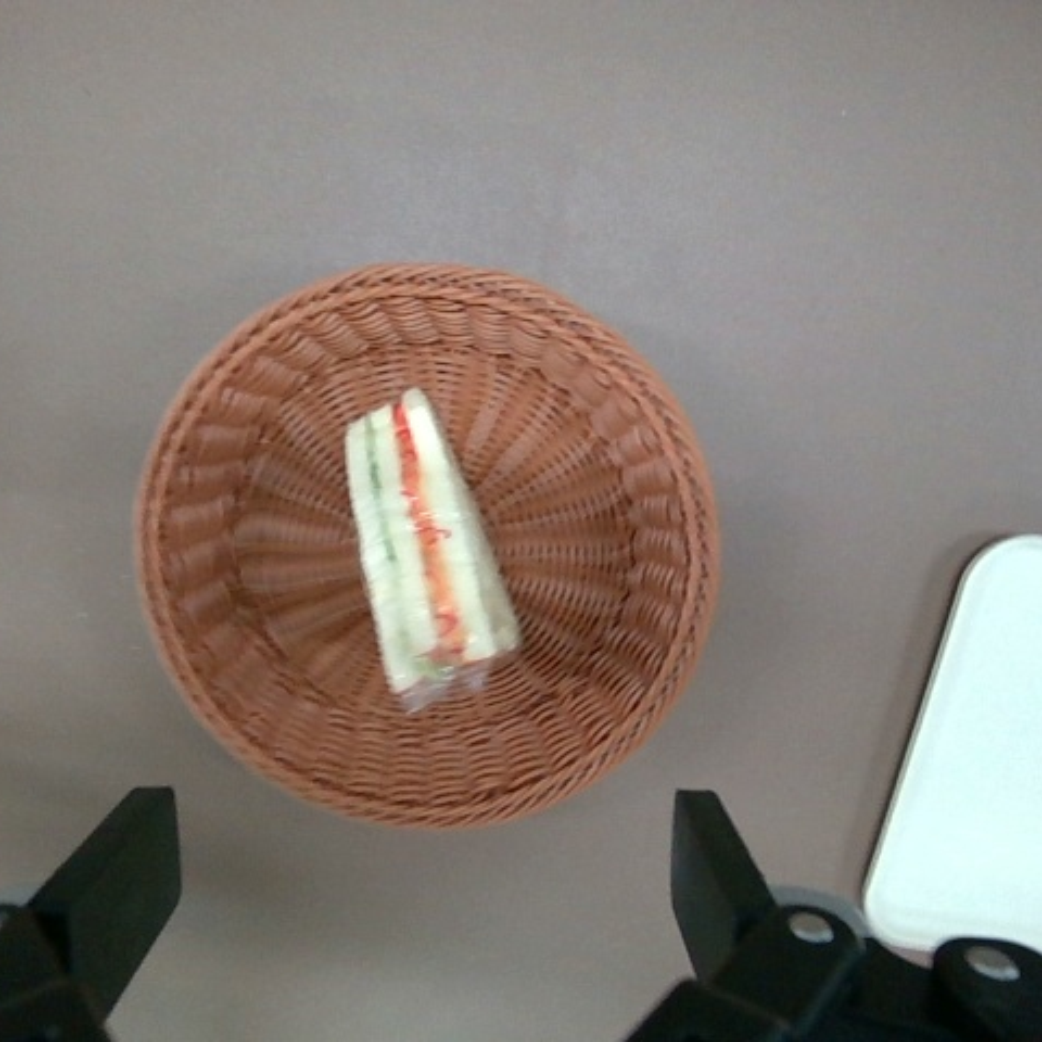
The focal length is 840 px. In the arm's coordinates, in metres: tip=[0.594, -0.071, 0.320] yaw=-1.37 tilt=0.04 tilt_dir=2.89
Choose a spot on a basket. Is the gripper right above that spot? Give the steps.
Basket: at (231, 630)
Going straight down, the gripper lands at: (471, 553)
Offset right in the image ≈ -0.136 m
Offset up in the image ≈ -0.059 m
Image right, in the arm's axes = (cos(yaw), sin(yaw)) = (cos(-1.37), sin(-1.37)) = (0.199, -0.980)
Image up, in the arm's axes = (-sin(yaw), cos(yaw)) = (0.980, 0.199)
Move = offset right * image right + offset up * image up = -0.136 * (0.199, -0.980) + (-0.059) * (0.980, 0.199) = (-0.085, 0.122) m
Target = tip + move = (0.594, -0.071) + (-0.085, 0.122) = (0.509, 0.051) m
Distance to move = sqrt((-0.085)^2 + 0.122^2) = 0.149 m
Lined up (within 0.02 m)? 0.149 >= 0.02, so no
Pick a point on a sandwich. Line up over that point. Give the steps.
Sandwich: at (424, 554)
Going straight down, the gripper lands at: (471, 553)
Offset right in the image ≈ -0.021 m
Offset up in the image ≈ 0.000 m
Image right, in the arm's axes = (cos(yaw), sin(yaw)) = (cos(-1.37), sin(-1.37)) = (0.199, -0.980)
Image up, in the arm's axes = (-sin(yaw), cos(yaw)) = (0.980, 0.199)
Move = offset right * image right + offset up * image up = -0.021 * (0.199, -0.980) + 0.000 * (0.980, 0.199) = (-0.004, 0.021) m
Target = tip + move = (0.594, -0.071) + (-0.004, 0.021) = (0.590, -0.050) m
Distance to move = sqrt((-0.004)^2 + 0.021^2) = 0.021 m
Lined up to begin with (within 0.02 m)? 0.021 >= 0.02, so no
